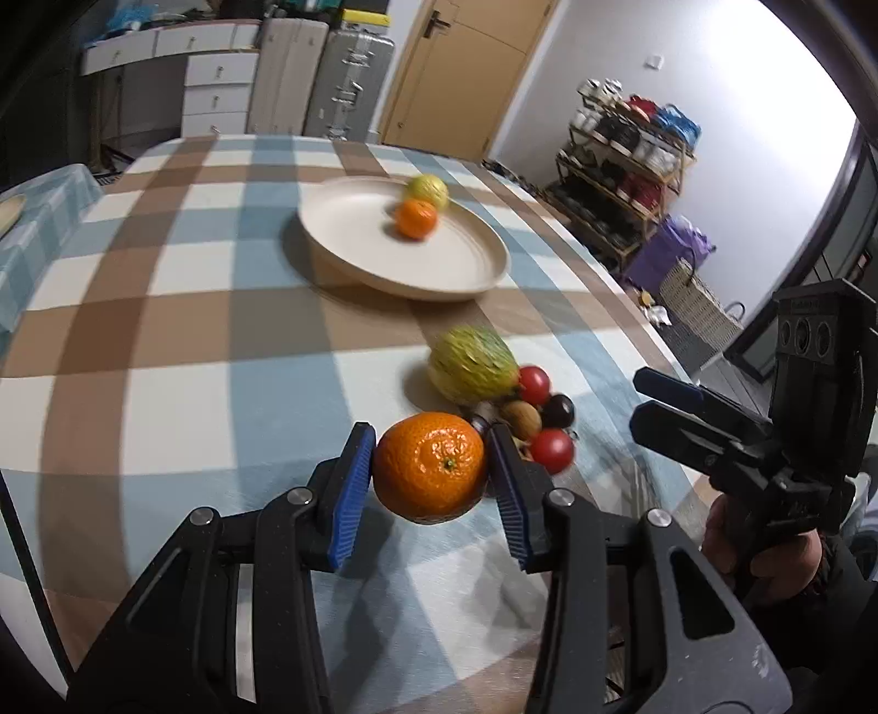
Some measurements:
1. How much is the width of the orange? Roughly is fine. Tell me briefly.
That'd be about 40 mm.
